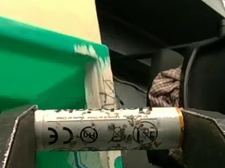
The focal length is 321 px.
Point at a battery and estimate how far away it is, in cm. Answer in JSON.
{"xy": [108, 129], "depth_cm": 10.2}
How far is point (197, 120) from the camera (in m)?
0.090
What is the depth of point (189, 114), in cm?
9.7
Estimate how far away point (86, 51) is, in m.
0.195
